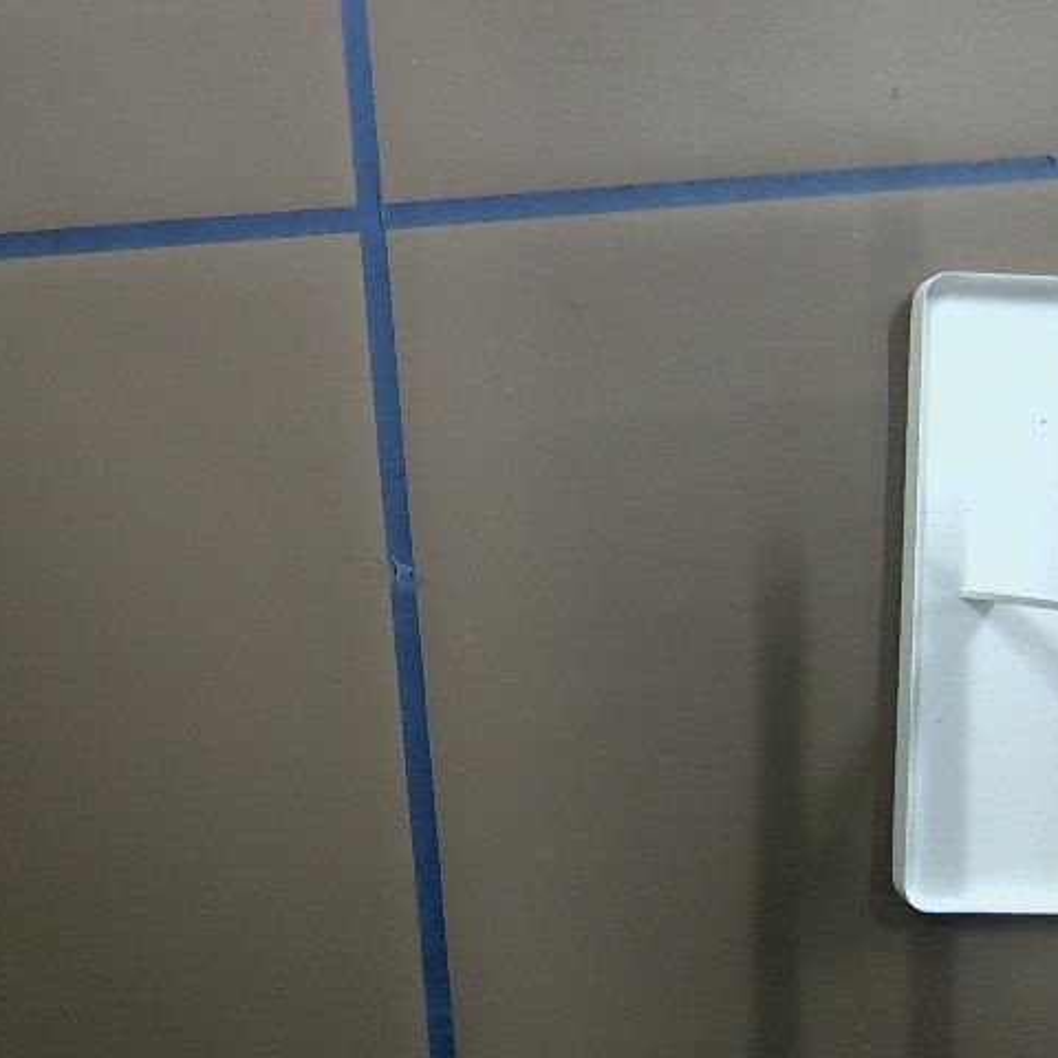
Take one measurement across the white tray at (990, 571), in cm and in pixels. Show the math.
Real size ≈ 24.4 cm
Edge pixels: (987, 276), (987, 911)
Size in the image = 911 − 276 = 635 px
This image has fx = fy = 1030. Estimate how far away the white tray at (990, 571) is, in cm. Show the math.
Depth = focal length × real size ÷ size in the image = 1030 × 24.4 ÷ 635 = 39.6 cm
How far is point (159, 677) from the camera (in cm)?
38.3
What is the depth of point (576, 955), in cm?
38.8
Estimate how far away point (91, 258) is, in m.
0.38
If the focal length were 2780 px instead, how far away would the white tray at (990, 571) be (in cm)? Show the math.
Depth = focal length × real size ÷ size in the image = 2780 × 24.4 ÷ 635 = 106.8 cm
